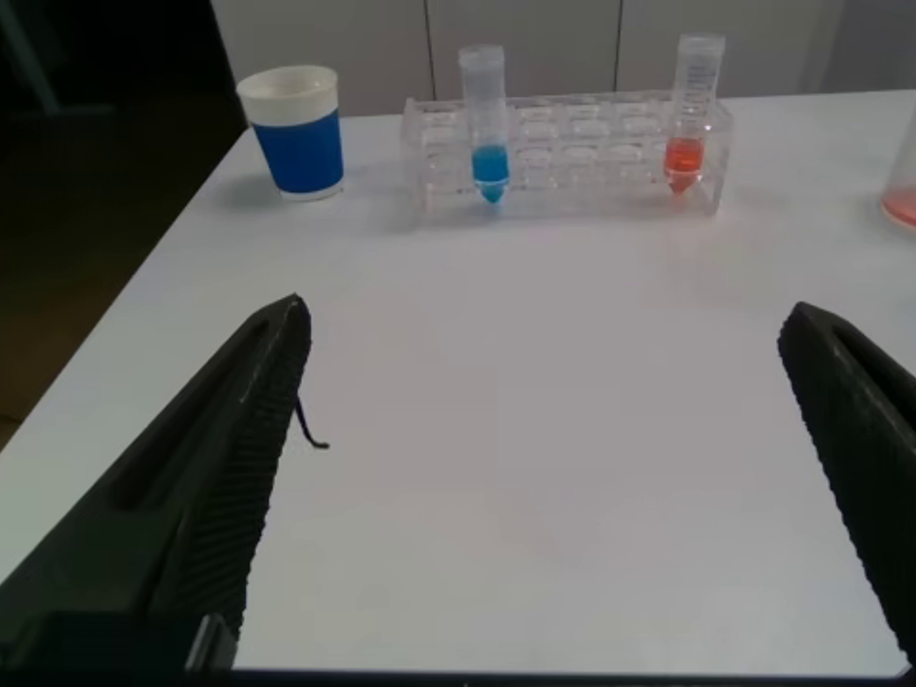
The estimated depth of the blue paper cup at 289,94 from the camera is 50 cm.
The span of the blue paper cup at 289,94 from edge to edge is 7 cm.
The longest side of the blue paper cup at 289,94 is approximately 11 cm.
